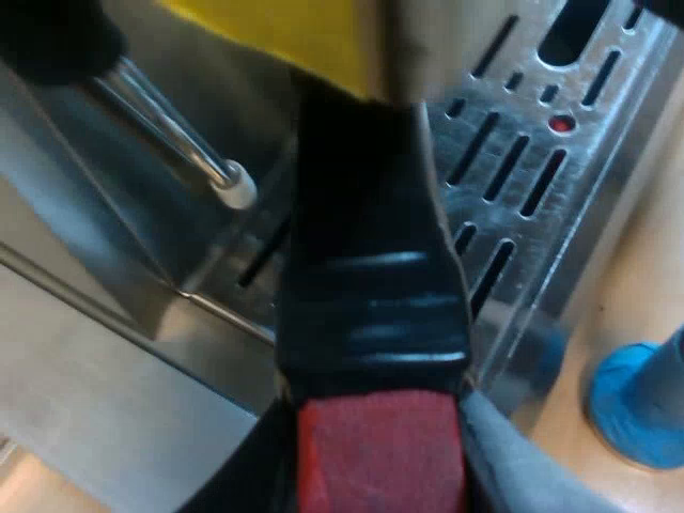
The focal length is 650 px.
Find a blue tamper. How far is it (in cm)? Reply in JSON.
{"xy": [641, 406], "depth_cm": 24.3}
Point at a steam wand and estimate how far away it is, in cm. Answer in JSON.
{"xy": [171, 134], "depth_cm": 19.5}
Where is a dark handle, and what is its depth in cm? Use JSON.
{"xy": [369, 246], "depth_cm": 9.2}
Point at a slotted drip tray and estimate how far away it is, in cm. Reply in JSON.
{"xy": [534, 160], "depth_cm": 26.4}
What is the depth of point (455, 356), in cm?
8.6
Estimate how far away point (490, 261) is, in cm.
24.4
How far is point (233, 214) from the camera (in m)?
0.256
